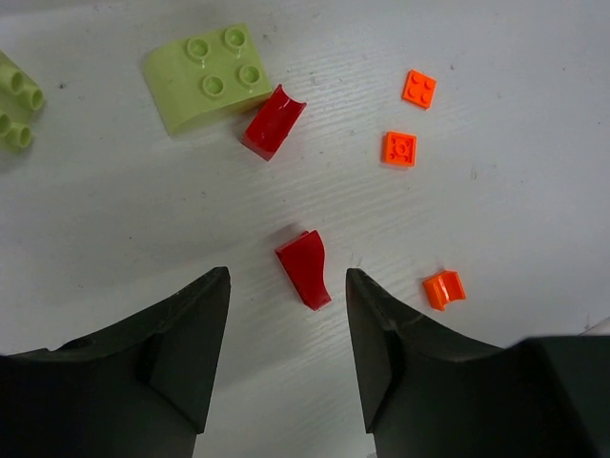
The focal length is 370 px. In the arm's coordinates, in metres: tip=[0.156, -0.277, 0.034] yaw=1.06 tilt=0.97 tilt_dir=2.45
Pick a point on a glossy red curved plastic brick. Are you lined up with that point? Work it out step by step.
Glossy red curved plastic brick: pixel (301, 255)
Spot straight below the gripper: (281, 272)
Gap right in the image ≈ 0.007 m
Gap up in the image ≈ 0.008 m
Image right, in the arm's axes = (cos(yaw), sin(yaw)) = (cos(1.06), sin(1.06)) = (0.489, 0.872)
Image up, in the arm's axes = (-sin(yaw), cos(yaw)) = (-0.872, 0.489)
Move = gap right × image right + gap up × image up = 0.007 × (0.489, 0.872) + 0.008 × (-0.872, 0.489) = (-0.004, 0.010) m
Target = tip + move = (0.156, -0.277) + (-0.004, 0.010) = (0.152, -0.267) m
Length of the move = √((-0.004)² + 0.010²) = 0.011 m
Lined up (within 0.02 m)? 0.011 < 0.02, so yes
